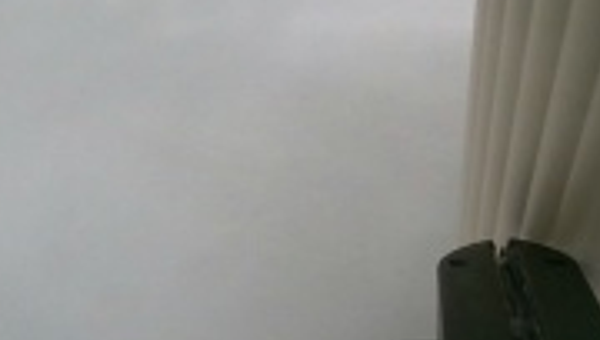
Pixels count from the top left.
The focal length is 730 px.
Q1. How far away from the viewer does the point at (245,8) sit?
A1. 0.200 meters

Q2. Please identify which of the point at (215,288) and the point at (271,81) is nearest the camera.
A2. the point at (215,288)

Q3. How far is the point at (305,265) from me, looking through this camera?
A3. 0.152 meters

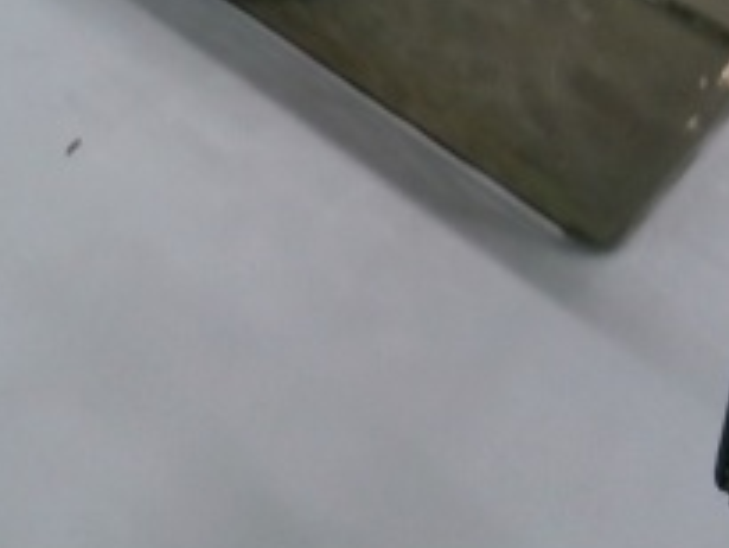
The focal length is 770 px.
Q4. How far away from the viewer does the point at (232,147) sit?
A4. 0.223 meters

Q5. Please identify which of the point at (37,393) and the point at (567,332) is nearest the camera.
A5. the point at (37,393)

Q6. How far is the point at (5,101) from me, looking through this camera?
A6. 0.222 meters

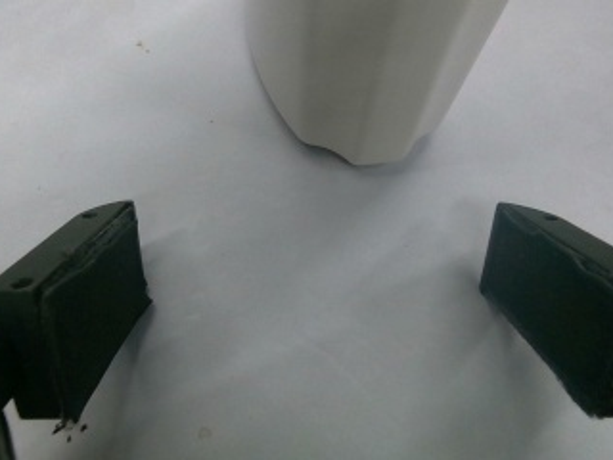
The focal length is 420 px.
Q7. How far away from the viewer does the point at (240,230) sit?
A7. 0.108 meters

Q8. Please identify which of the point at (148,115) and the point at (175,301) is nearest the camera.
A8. the point at (175,301)

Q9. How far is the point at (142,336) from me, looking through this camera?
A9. 0.096 meters

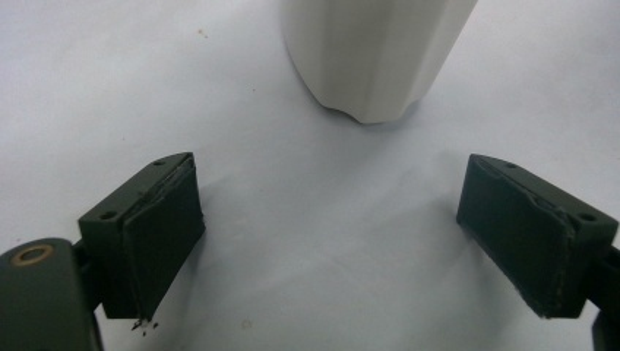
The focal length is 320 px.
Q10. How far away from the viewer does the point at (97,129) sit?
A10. 0.114 meters

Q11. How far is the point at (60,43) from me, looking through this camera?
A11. 0.130 meters

